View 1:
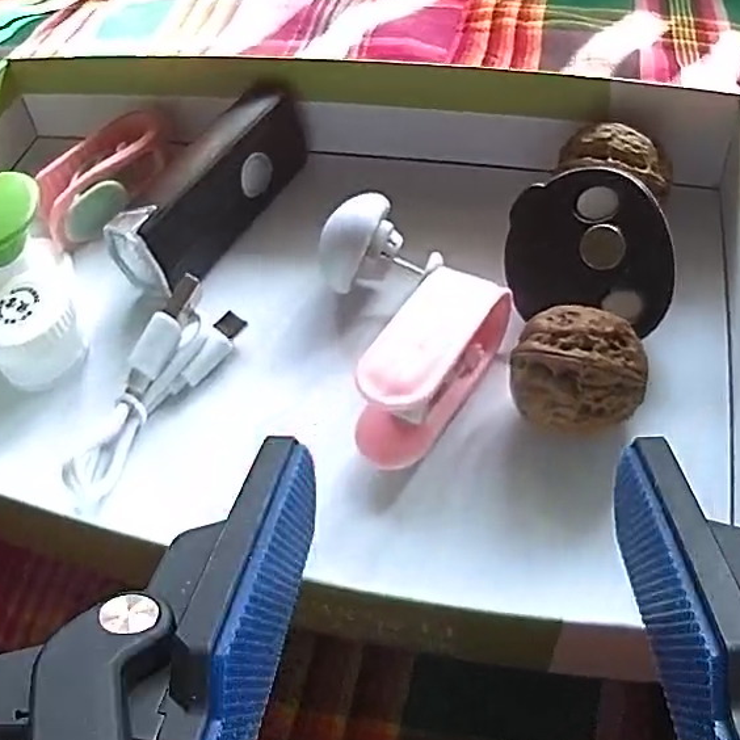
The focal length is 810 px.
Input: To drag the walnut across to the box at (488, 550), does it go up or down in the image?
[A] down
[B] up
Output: A
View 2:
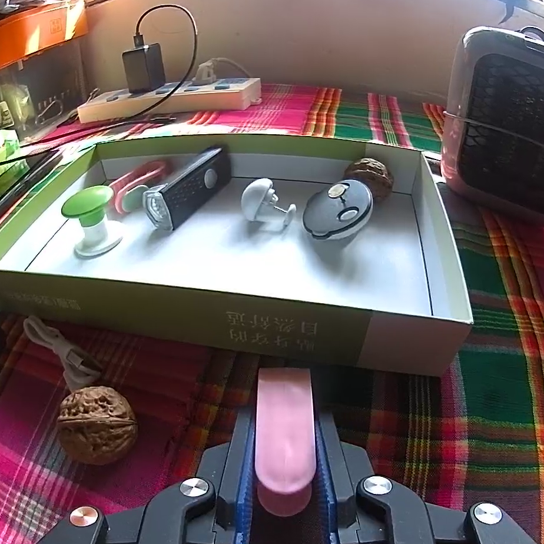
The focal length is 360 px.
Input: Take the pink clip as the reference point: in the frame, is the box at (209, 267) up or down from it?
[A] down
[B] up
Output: B
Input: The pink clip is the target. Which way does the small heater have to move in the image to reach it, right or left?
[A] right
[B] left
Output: B
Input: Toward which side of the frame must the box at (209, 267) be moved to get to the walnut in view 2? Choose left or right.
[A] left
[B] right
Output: A
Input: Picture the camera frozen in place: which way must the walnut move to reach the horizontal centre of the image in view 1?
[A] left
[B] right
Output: A
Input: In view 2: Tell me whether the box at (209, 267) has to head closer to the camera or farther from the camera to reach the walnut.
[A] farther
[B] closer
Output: B
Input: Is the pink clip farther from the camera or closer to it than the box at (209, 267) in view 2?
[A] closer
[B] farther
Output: A
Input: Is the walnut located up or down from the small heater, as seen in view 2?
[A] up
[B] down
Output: B
